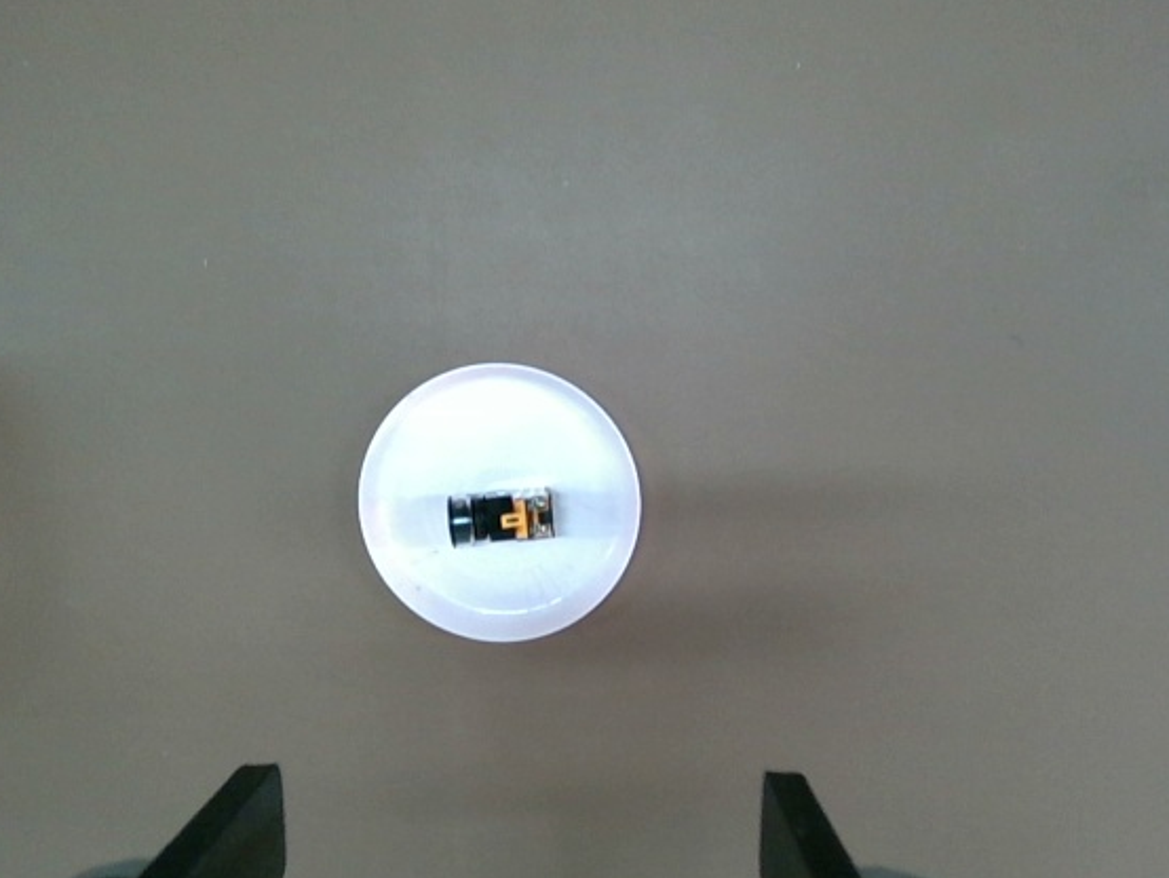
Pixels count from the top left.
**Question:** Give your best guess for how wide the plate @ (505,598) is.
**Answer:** 7.3 in

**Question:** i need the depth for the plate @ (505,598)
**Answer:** 22.0 in

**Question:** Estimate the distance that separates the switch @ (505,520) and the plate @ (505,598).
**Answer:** 2.7 in

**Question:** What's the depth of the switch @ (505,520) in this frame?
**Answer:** 20.4 in

